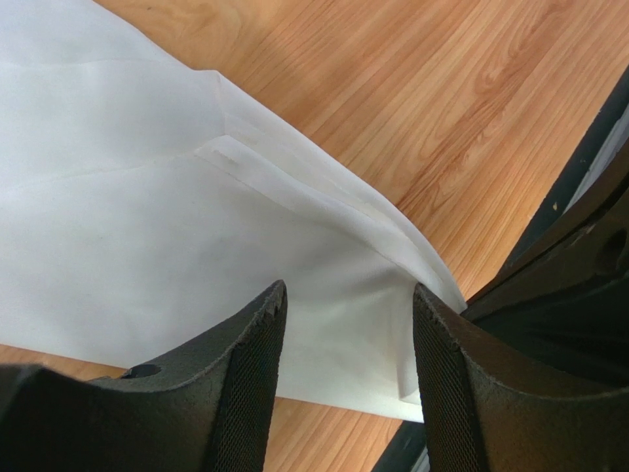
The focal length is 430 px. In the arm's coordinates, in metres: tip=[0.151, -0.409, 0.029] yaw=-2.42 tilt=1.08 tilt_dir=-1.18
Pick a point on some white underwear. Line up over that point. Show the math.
White underwear: at (103, 197)
Where the gripper would land: (332, 293)
Error right in the picture ≈ -0.077 m
Error up in the picture ≈ 0.028 m
Picture right, in the arm's axes = (cos(yaw), sin(yaw)) = (cos(-2.42), sin(-2.42)) = (-0.751, -0.661)
Picture up, in the arm's axes = (-sin(yaw), cos(yaw)) = (0.661, -0.751)
Move = error right × picture right + error up × picture up = -0.077 × (-0.751, -0.661) + 0.028 × (0.661, -0.751) = (0.076, 0.030) m
Target = tip + move = (0.151, -0.409) + (0.076, 0.030) = (0.227, -0.379) m
Distance to move = √(0.076² + 0.030²) = 0.082 m
Lined up to begin with (within 0.02 m)? 0.082 ≥ 0.02, so no
